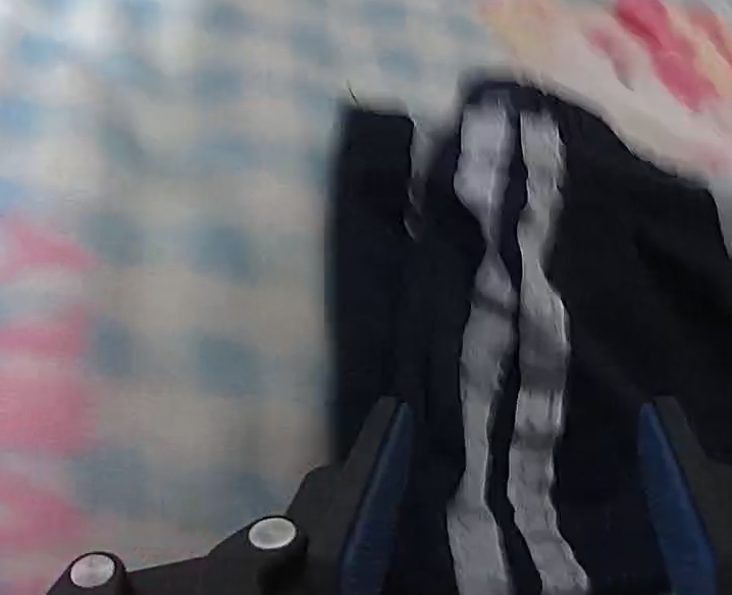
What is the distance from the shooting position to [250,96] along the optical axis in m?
0.167

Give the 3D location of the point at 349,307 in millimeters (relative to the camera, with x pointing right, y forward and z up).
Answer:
(-4, 140, -2)

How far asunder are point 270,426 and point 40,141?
0.290 feet

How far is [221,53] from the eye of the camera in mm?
172

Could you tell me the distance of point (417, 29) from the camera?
0.681 feet

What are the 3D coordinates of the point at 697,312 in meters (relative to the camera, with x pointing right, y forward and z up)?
(0.086, 0.148, -0.005)

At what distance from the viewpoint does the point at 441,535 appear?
11.2cm

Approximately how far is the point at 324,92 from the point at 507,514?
0.409ft

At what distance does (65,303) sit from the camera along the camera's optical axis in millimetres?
121

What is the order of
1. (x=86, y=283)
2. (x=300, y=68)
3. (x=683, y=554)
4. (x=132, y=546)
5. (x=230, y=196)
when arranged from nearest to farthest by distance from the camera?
(x=683, y=554), (x=132, y=546), (x=86, y=283), (x=230, y=196), (x=300, y=68)

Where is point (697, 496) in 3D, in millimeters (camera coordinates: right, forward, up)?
(45, 77, -29)

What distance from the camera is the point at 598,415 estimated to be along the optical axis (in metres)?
0.129

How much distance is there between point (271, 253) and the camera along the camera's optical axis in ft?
0.475

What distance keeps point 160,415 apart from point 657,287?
0.121m

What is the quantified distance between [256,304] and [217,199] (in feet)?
0.095

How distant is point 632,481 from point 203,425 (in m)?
0.091

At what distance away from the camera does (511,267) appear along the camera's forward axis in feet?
0.459

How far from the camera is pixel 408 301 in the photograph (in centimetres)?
13.9

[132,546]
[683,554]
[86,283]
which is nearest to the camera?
[683,554]

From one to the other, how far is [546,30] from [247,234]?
0.170 metres

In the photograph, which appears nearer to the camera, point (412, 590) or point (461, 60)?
point (412, 590)

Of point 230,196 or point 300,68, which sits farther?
point 300,68

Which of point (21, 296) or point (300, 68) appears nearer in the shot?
point (21, 296)
